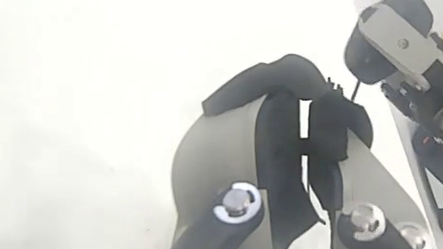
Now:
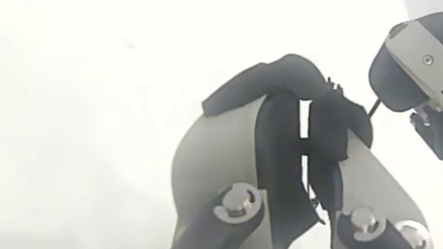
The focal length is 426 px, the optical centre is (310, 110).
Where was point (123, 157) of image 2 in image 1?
[27, 100]
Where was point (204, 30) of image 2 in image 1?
out of view
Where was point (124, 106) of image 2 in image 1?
[22, 46]
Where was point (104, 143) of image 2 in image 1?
[2, 86]
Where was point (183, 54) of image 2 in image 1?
out of view
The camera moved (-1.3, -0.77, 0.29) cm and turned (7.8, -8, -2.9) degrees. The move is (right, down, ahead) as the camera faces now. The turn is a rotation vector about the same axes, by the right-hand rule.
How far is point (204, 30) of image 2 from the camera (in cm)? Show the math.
Match in image 1: out of view, so can't triangulate
Estimated depth ≈ 36.6 cm
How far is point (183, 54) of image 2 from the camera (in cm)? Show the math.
Match in image 1: out of view, so can't triangulate
Estimated depth ≈ 34.2 cm
